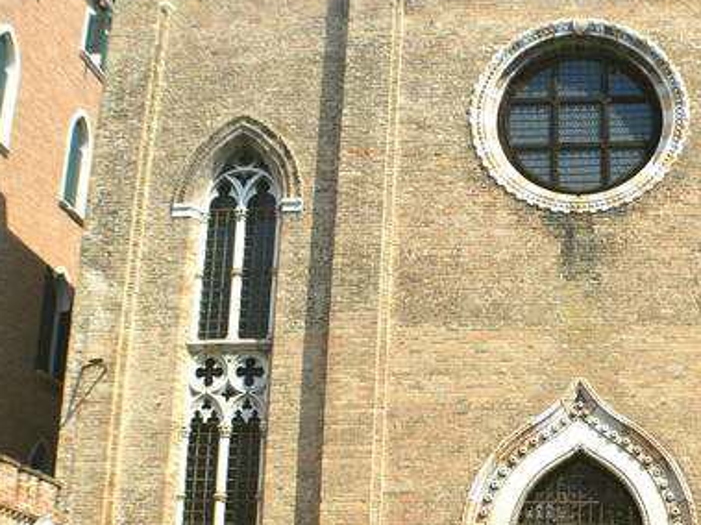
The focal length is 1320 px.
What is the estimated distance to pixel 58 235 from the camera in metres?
22.7

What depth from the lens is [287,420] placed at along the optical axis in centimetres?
1854

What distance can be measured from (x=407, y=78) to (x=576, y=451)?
6.22 meters

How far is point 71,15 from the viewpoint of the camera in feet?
78.1

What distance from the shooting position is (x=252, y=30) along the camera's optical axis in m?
21.0

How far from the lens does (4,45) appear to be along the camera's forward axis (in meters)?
20.9

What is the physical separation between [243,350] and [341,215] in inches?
94.6

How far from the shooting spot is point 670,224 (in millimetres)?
18344

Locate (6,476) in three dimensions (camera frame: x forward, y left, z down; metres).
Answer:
(13.25, 3.29, 2.08)

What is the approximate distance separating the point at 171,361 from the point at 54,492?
5043mm

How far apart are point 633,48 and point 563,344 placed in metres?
4.75

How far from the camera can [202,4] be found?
21456 mm

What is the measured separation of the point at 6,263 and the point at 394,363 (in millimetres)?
6327

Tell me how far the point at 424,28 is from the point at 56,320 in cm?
774

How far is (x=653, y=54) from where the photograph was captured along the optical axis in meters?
19.3

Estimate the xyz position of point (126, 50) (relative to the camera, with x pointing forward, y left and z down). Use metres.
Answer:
(21.23, 3.38, -3.23)

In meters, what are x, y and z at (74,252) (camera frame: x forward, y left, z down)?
(23.40, 4.63, -0.15)

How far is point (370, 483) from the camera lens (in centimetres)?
1763
